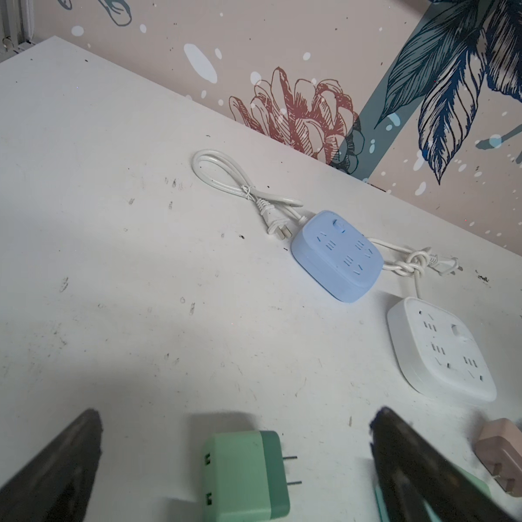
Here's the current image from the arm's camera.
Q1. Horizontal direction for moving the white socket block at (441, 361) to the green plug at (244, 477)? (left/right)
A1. left

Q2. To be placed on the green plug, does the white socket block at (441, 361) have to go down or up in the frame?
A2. down

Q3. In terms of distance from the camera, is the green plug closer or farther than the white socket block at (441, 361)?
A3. closer

